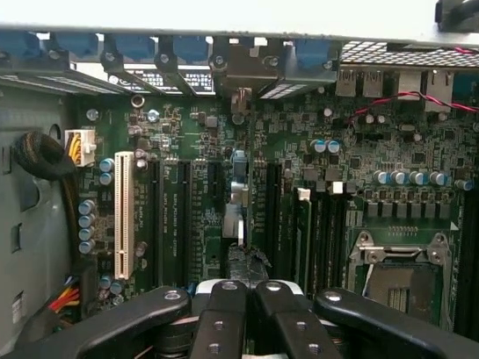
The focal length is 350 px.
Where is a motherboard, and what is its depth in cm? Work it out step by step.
Pixel: (344, 181)
Edge pixels: (80, 179), (465, 203)
Size in the image = √((465 - 80)² + (203 - 179)²) = 386 px
Real size ≈ 27.6 cm
Distance = focal length × real size / size in the image = 350 × 27.6 / 386 = 25.0 cm
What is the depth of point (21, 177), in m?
0.187
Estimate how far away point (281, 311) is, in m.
0.092
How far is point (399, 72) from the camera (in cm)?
21.3
